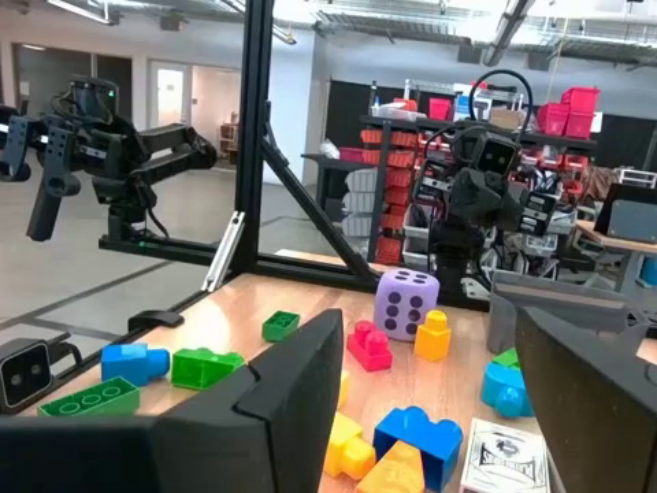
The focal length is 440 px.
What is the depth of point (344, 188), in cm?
435.2
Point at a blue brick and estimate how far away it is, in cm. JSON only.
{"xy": [405, 425], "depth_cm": 36.7}
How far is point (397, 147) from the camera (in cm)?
270.9
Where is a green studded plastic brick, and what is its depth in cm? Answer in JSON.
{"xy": [111, 399], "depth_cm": 36.5}
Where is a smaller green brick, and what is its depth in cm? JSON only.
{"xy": [281, 323], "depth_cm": 54.8}
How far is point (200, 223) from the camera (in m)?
4.039
